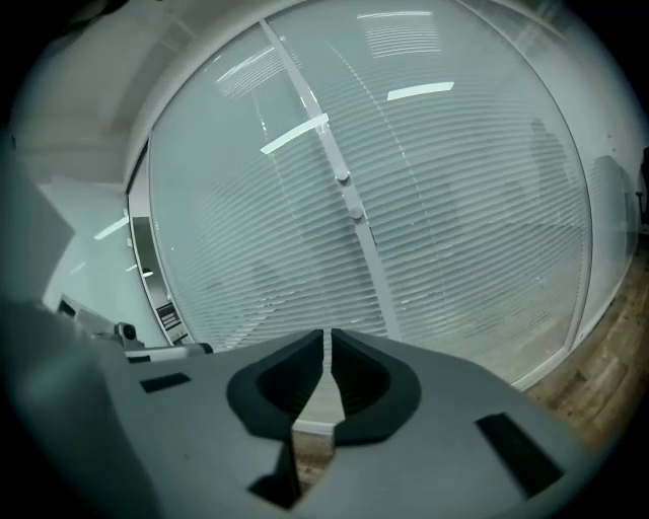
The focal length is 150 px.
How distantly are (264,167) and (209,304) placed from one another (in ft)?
2.133

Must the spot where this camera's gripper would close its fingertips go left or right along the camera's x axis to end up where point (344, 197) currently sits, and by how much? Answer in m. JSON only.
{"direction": "right", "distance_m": 0.054}

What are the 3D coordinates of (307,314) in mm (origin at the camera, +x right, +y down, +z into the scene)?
(-56, 181, 467)

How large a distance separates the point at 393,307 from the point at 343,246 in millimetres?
212

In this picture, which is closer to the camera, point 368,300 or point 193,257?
point 368,300

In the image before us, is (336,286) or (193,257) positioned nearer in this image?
(336,286)

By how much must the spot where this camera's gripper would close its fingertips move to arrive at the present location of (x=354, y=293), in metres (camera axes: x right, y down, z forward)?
(0.087, 0.046, 0.304)

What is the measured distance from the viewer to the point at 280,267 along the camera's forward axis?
46.0cm

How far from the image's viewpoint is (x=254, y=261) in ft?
1.593

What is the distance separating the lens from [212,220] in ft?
1.676

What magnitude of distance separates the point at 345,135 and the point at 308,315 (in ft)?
1.739

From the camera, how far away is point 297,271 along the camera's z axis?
0.446 meters

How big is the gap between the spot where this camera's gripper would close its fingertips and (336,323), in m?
0.369

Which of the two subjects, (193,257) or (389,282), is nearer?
(389,282)

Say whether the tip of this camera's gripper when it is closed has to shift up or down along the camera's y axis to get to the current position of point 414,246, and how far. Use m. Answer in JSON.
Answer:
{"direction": "up", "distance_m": 0.079}

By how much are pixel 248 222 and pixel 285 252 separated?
0.166 m

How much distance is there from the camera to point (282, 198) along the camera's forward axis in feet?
1.368

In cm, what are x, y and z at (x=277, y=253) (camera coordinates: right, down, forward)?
(-14.6, -1.1, 45.5)

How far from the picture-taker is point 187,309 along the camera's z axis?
70.1cm

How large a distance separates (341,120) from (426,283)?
486 mm

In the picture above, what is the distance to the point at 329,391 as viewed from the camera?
18.96 inches

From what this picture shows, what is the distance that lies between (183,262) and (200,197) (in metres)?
0.365

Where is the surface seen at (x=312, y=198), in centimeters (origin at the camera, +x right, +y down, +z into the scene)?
(-3.3, -15.9, 39.3)

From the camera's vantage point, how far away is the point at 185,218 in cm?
56.4

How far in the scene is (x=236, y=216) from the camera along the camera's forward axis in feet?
1.554
